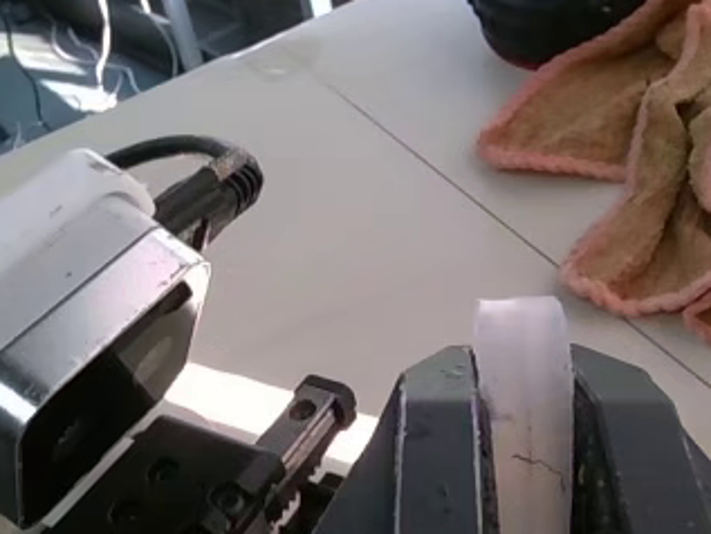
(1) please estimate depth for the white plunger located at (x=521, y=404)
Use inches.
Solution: 3.3 in, roughly.
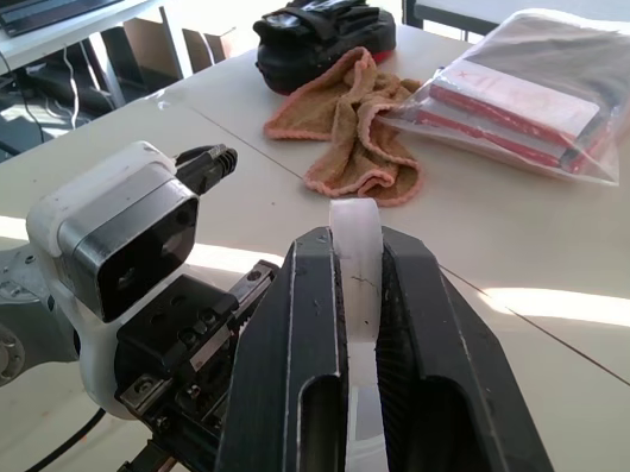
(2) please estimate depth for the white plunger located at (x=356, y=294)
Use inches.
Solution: 3.4 in, roughly.
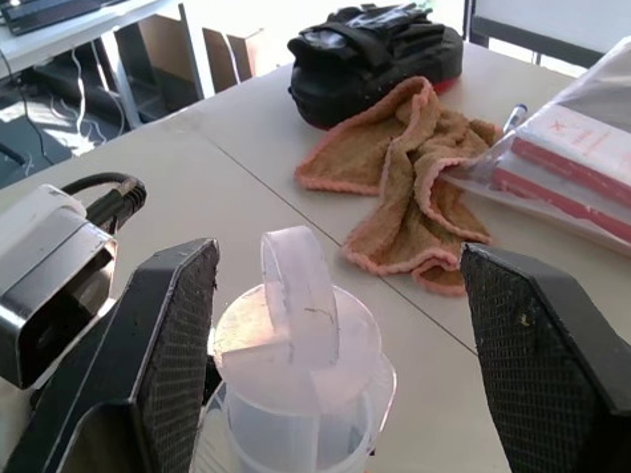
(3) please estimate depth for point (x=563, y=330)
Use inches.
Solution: 2.7 in, roughly.
